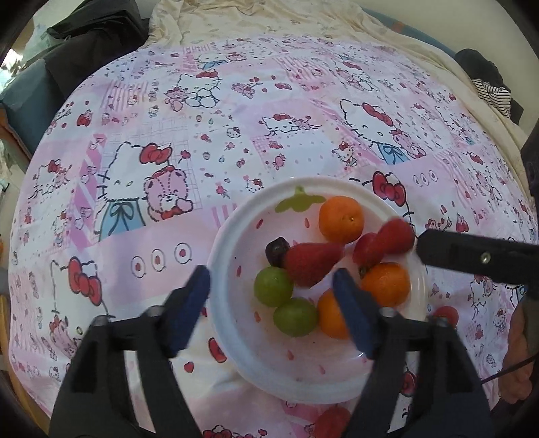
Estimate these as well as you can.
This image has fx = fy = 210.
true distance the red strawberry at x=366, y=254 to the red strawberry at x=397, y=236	0.035 m.
